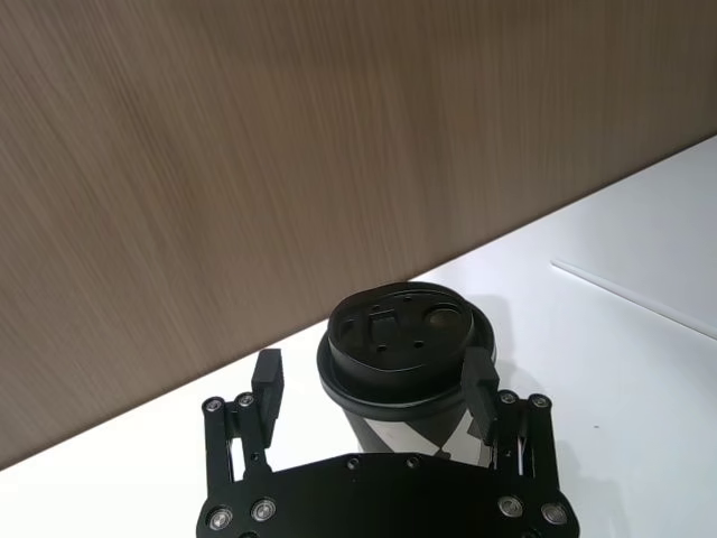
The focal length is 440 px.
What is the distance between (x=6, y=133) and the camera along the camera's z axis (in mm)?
262

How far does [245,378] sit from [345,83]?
25.7cm

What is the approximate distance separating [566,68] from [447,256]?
21.3cm

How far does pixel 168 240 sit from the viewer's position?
0.327 m

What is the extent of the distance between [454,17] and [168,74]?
22.5cm

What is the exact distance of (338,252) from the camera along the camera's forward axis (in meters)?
0.393

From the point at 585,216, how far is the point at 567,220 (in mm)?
19

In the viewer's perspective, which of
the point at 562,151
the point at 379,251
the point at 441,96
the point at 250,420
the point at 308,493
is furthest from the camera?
the point at 562,151

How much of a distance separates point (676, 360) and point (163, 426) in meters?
0.394

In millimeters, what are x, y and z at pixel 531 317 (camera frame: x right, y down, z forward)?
(148, 37, 379)

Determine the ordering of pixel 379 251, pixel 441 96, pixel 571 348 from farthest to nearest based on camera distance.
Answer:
pixel 379 251 → pixel 441 96 → pixel 571 348

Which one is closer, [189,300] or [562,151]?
[189,300]

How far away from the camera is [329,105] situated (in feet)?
1.102

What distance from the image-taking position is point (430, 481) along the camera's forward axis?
0.101 meters

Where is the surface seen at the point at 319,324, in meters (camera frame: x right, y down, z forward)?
(-0.037, 0.047, 0.420)

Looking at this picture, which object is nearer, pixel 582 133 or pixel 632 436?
pixel 632 436

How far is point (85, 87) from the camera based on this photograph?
10.58 inches

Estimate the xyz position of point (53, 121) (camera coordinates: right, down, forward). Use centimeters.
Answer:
(-18.8, -9.4, 26.9)

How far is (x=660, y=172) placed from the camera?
1.757ft

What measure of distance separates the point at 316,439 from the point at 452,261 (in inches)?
9.49

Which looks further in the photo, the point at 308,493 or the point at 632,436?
the point at 632,436

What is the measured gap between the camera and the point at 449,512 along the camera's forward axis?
94 mm

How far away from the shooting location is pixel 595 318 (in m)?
0.362
